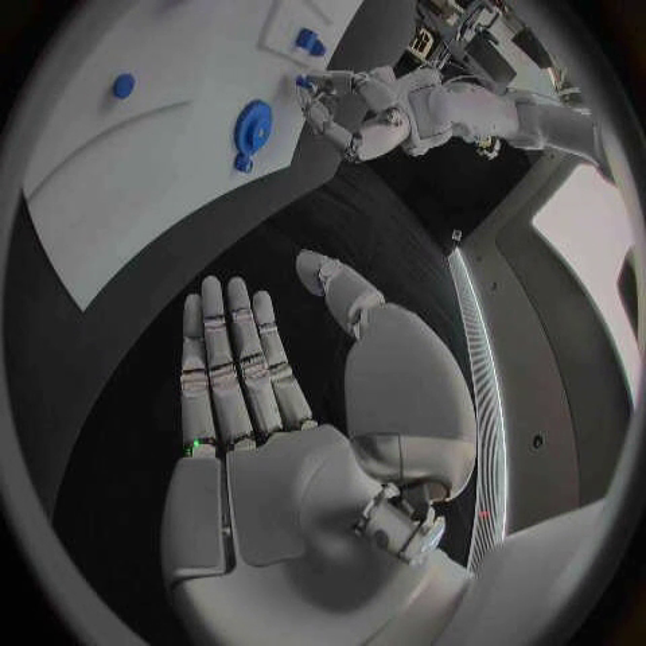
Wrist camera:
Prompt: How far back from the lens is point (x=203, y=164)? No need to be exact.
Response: 14 cm

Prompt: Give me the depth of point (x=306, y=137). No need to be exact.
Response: 30 cm

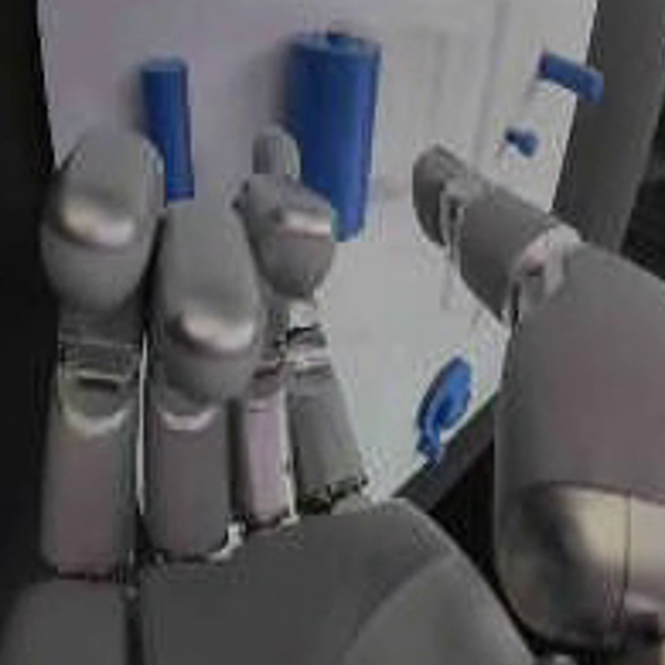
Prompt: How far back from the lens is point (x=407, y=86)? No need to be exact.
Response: 20 cm

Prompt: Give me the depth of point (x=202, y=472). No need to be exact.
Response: 9 cm

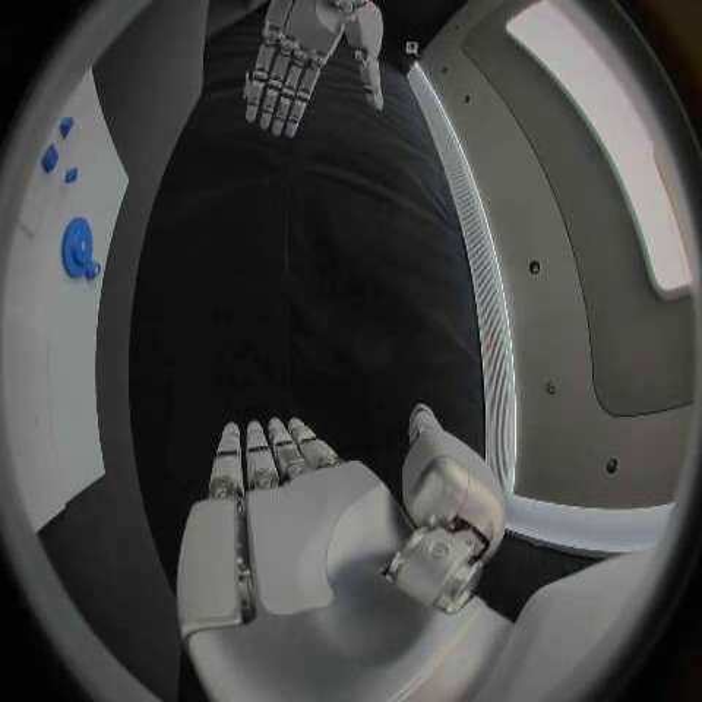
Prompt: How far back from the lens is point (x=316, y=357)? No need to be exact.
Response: 61 cm

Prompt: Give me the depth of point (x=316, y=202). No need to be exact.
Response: 75 cm

